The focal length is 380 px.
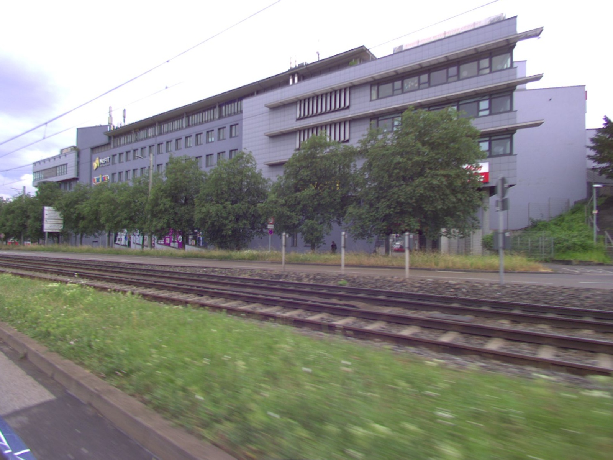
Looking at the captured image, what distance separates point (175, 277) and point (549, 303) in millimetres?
11778

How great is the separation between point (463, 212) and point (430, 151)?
424 cm

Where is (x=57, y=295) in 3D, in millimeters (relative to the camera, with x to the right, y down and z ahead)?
(-5208, 1325, 7832)

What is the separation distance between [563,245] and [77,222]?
60.1 m

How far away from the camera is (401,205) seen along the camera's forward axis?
77.8 ft

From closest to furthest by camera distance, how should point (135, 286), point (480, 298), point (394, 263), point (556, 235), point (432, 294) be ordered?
point (480, 298) → point (432, 294) → point (135, 286) → point (394, 263) → point (556, 235)

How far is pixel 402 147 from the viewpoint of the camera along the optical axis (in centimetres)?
2523

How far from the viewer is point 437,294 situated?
9992mm

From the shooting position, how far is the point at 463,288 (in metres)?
10.5

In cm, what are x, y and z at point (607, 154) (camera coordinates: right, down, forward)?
(2712, -662, 3535)

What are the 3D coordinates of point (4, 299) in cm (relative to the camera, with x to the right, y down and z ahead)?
(-548, 123, 675)

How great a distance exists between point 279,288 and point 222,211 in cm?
2305

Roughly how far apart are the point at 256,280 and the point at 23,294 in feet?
23.9

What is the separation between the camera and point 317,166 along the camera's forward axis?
96.2 ft

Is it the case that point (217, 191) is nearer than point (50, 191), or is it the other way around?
point (217, 191)

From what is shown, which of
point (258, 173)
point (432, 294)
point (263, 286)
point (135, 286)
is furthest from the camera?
point (258, 173)

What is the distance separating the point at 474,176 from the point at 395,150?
5.29m

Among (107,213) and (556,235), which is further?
(107,213)

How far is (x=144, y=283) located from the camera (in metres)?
12.3

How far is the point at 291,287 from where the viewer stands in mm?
12553

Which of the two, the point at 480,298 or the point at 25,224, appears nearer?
the point at 480,298

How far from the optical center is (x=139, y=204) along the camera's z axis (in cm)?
4159

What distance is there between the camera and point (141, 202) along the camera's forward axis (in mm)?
41718
